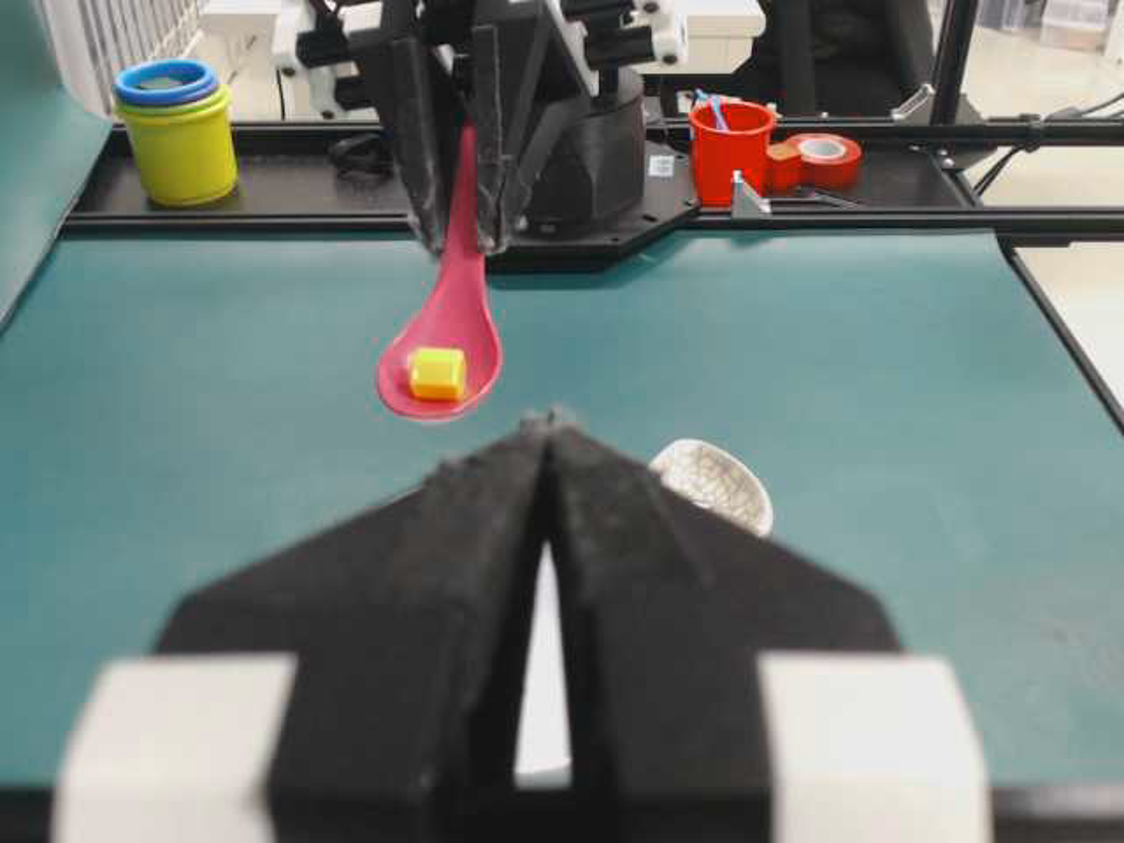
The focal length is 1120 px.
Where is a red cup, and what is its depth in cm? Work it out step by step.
Position in the image: (733, 148)
Opposite edges: (691, 152), (766, 152)
Size in the image = 766 - 691 = 75 px
True size ≈ 5.5 cm
Distance = focal length × true size / size in the image = 1120 × 5.5 / 75 = 82.1 cm
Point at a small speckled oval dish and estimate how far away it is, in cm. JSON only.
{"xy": [715, 480], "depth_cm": 53.2}
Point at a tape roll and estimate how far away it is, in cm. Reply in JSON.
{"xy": [821, 158], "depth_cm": 86.4}
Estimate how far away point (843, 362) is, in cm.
66.5
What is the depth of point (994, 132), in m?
0.95
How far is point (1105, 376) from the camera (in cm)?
69.6
